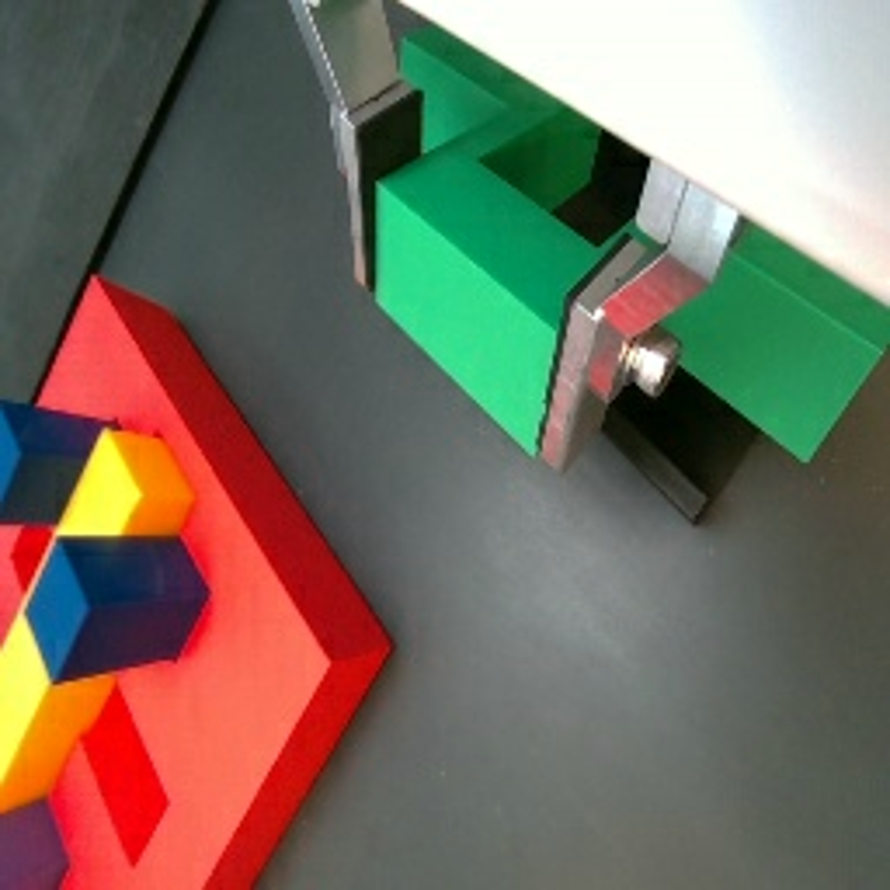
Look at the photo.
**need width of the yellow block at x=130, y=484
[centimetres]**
Approximately 4.8cm

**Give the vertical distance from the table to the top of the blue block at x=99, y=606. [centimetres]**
Approximately 10.9cm

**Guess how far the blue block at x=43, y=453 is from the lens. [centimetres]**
Approximately 23.6cm

